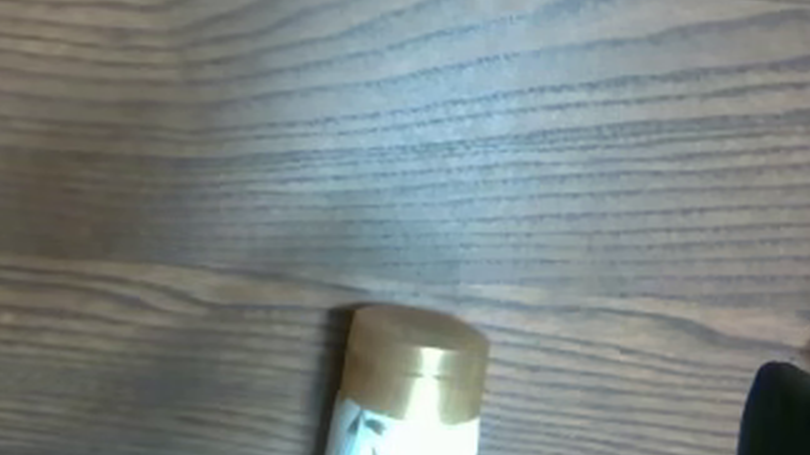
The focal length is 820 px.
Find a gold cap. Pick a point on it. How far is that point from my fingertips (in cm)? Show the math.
Where the fingertips would meet: pixel (295, 410), depth ~ 9.5 cm
Gold cap: pixel (413, 353), depth ~ 26.0 cm
Forward = object depth - fingertip depth = 26.0 - 9.5 = 16.5 cm
Right of the fingertips ~ 3.6 cm
Down from the fingertips ~ 4.0 cm
Distance = sqrt(forward**2 + right**2 + down**2) = sqrt(16.5**2 + 3.6**2 + 4.0**2) = 17.4 cm
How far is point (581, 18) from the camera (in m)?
0.315
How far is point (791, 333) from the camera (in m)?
0.312
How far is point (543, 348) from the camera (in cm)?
30.8
